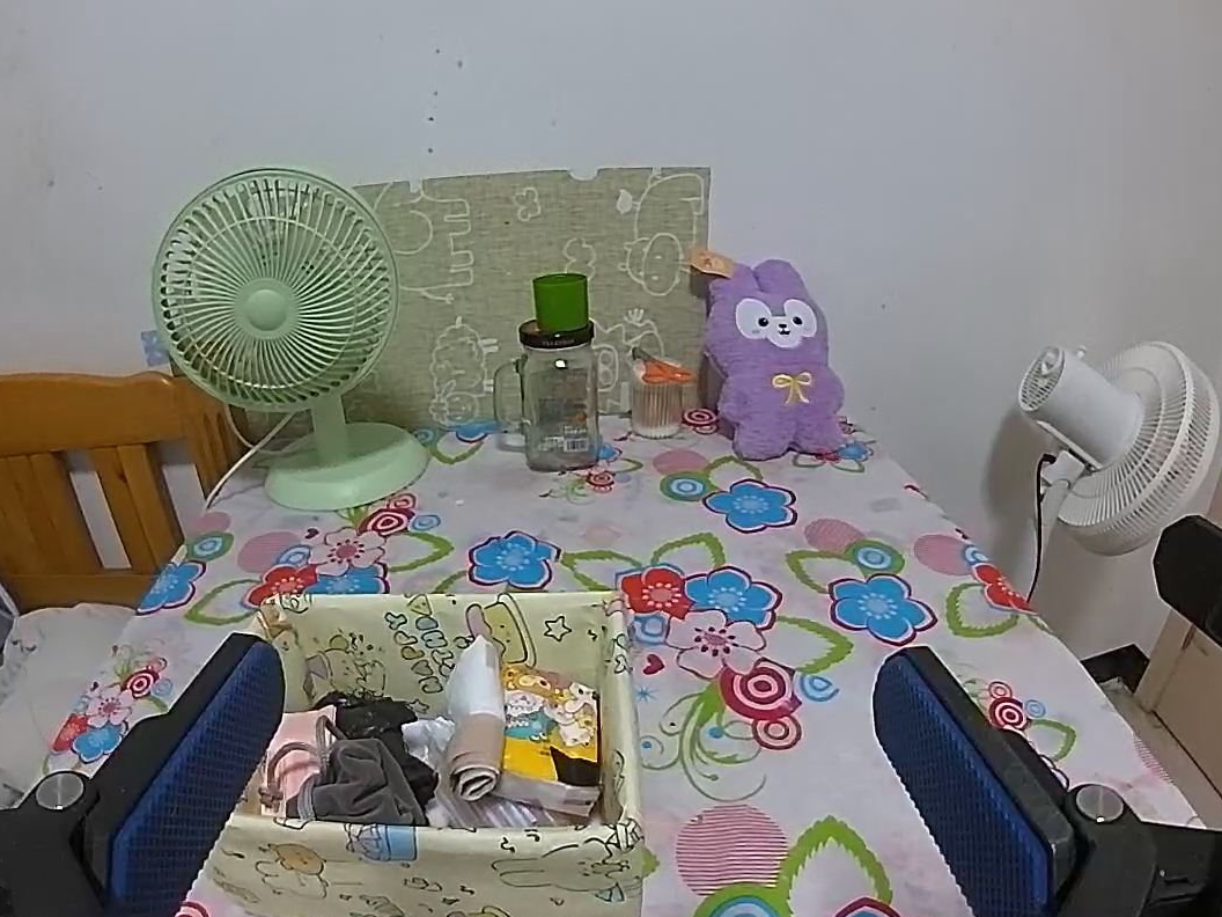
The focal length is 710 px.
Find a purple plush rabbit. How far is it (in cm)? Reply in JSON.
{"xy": [773, 361], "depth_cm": 69.8}
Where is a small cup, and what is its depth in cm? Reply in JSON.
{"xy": [657, 402], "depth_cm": 75.0}
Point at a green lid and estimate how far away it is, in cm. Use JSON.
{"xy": [561, 302], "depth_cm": 64.9}
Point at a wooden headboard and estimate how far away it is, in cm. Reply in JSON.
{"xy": [13, 475], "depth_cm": 76.7}
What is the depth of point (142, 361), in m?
0.758
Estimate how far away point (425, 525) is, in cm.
62.0
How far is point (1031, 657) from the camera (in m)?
0.402
